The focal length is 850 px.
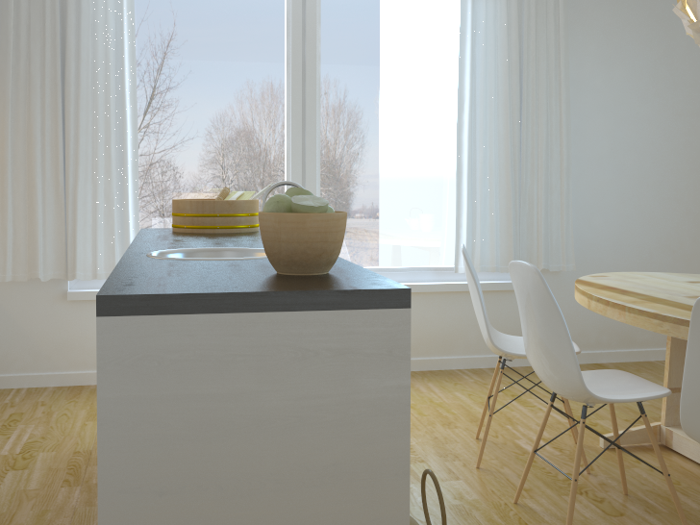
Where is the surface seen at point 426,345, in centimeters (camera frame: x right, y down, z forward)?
(47, 51, 533)

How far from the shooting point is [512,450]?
3.75 meters

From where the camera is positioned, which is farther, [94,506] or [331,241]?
[94,506]

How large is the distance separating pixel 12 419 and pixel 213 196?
1.67m

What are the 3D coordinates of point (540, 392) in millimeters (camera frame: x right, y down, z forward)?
(1061, 722, 4780)

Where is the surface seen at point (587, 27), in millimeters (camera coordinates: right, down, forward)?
(1517, -1499, 5357)

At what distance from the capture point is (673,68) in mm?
5505

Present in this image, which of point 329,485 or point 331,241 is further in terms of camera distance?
point 331,241

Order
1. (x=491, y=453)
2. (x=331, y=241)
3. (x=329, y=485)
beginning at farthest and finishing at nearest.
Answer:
(x=491, y=453), (x=331, y=241), (x=329, y=485)

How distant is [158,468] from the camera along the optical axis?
1.62 metres

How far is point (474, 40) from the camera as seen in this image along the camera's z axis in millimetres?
5190

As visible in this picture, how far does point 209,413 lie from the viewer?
163 centimetres

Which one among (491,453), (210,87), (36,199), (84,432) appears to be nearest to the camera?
(491,453)

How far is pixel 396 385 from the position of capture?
5.59 feet

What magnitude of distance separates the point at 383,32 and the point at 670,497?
10.4ft

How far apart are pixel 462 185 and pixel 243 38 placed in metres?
1.60

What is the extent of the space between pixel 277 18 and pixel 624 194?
2487 millimetres

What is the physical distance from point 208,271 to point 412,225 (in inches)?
135

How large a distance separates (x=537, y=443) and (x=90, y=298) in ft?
9.19

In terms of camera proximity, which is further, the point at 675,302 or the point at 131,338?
the point at 675,302

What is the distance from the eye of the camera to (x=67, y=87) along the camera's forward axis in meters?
4.66

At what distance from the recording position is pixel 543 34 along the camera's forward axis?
524cm

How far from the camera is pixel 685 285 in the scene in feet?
12.1
